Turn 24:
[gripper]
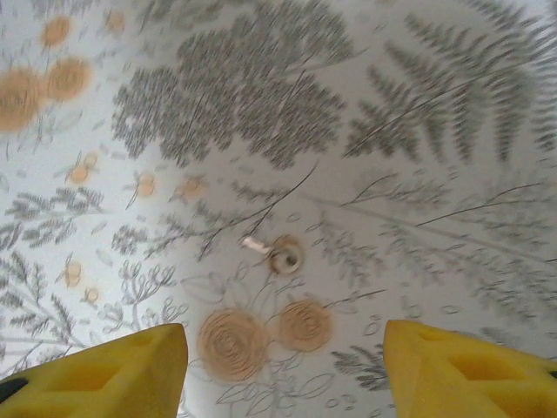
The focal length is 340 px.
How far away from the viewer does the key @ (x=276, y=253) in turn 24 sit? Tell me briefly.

It's about 186 mm away.

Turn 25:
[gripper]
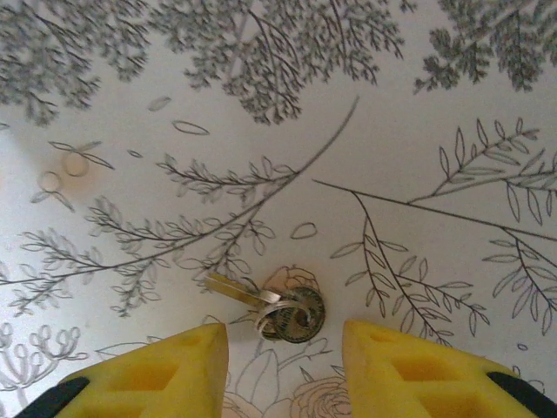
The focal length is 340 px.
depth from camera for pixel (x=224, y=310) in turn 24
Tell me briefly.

Maybe 187 mm.

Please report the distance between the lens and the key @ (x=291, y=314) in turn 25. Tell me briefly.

Estimated at 93 mm.

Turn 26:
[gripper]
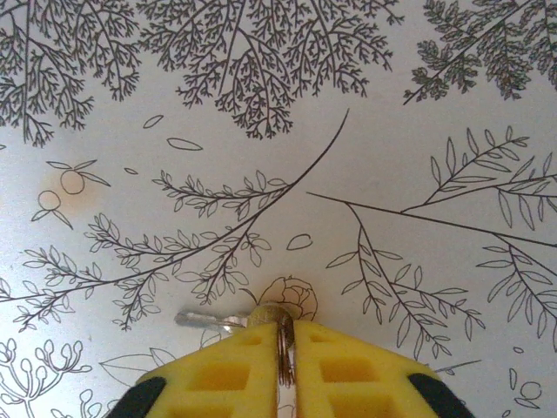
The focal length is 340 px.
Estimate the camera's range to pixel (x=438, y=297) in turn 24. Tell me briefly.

170 mm, roughly.

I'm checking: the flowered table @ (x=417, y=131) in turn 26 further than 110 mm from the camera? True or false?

false

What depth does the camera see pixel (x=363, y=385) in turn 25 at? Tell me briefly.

It's 74 mm away.

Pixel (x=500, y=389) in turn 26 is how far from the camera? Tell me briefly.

It's 96 mm away.

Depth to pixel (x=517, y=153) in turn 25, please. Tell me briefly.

Depth: 81 mm.

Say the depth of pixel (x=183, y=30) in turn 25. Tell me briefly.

It's 80 mm away.

